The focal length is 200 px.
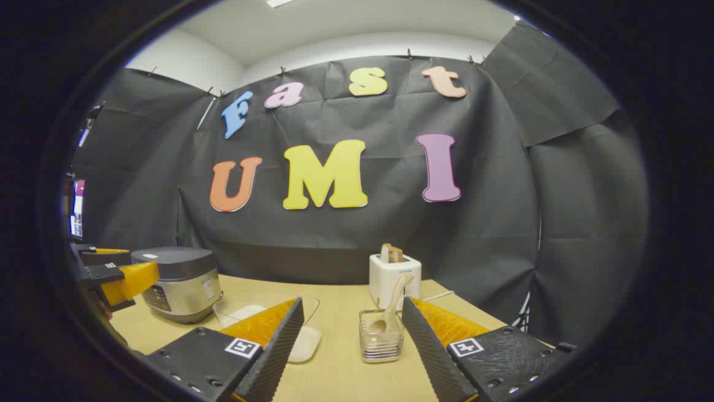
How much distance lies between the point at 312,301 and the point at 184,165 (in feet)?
4.13

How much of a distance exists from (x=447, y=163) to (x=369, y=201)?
338 mm

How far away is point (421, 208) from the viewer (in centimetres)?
70.0

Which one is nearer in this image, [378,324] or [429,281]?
[378,324]

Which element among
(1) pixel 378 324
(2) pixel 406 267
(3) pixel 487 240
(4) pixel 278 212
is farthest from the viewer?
(4) pixel 278 212

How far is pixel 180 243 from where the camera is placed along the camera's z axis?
2.626ft

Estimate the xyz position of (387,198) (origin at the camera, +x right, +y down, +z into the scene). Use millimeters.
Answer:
(112, -13, 721)

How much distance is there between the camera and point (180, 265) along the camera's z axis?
0.943 ft

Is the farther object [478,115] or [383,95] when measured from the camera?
[383,95]

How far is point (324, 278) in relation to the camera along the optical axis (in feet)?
2.36

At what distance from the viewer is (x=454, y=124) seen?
0.71 metres

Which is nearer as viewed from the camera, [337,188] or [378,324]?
[378,324]

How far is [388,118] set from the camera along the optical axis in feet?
2.60

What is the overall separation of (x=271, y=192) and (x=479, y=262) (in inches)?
35.60

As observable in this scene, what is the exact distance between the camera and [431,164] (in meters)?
0.71

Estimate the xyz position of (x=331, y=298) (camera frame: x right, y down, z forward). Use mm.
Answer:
(-80, 348, 569)

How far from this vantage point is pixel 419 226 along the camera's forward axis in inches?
27.53

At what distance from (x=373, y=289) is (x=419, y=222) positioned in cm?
31.1

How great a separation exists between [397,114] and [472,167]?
1.286 feet

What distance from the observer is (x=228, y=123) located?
0.97m

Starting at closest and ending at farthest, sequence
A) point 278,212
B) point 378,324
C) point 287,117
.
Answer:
point 378,324
point 278,212
point 287,117

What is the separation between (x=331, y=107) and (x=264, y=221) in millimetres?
662

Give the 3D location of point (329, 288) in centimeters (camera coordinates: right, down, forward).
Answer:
(-10.0, 35.8, 66.5)
